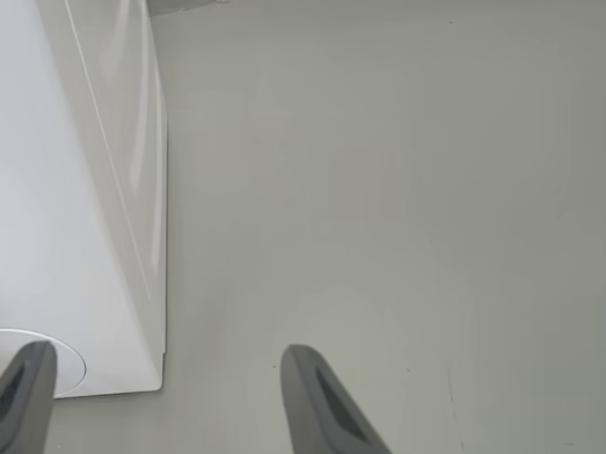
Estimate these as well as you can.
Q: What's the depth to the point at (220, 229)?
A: 59.9 cm
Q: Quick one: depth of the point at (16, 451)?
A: 6.8 cm
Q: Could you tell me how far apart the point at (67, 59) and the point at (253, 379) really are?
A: 31.1 cm
